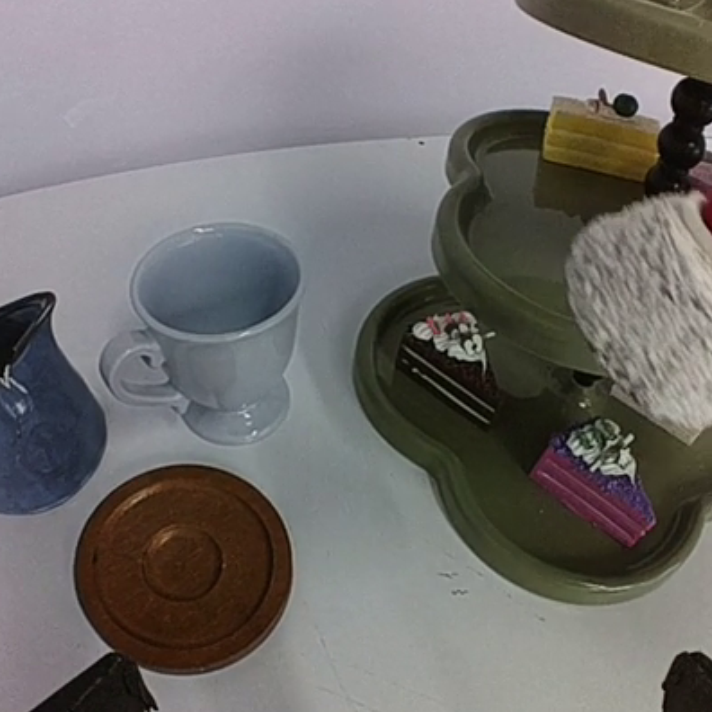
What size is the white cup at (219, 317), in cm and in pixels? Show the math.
Actual span ≈ 10.8 cm
Edge pixels: (181, 416), (255, 227)
Span in the image = √((255 − 181)² + (416 − 227)²) = 203 px
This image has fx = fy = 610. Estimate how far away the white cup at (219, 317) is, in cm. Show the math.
Distance = focal length × actual span ÷ span in the image = 610 × 10.8 ÷ 203 = 32.5 cm
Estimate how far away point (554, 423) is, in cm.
36.6
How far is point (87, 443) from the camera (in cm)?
30.0
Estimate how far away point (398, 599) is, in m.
0.288
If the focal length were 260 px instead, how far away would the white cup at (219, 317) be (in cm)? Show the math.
Distance = focal length × actual span ÷ span in the image = 260 × 10.8 ÷ 203 = 13.8 cm
